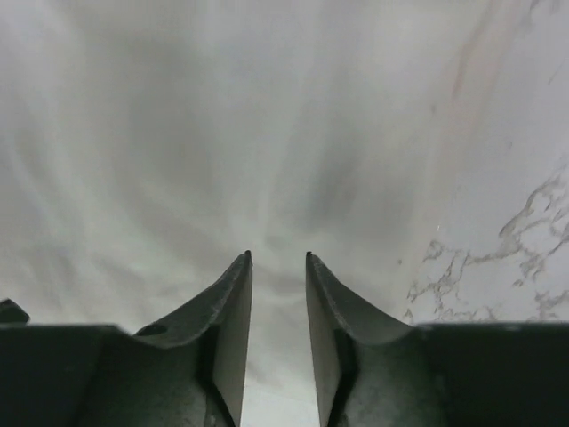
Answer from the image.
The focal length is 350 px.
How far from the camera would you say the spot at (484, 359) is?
approx. 1.3 inches

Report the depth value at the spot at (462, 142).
approx. 6.1 inches

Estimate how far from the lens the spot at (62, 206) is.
approx. 7.3 inches

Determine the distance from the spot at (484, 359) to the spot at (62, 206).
approx. 8.1 inches

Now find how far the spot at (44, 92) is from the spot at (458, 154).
approx. 8.0 inches

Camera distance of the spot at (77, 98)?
approx. 6.7 inches

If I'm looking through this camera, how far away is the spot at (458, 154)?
approx. 6.1 inches

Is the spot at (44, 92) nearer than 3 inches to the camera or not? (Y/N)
N

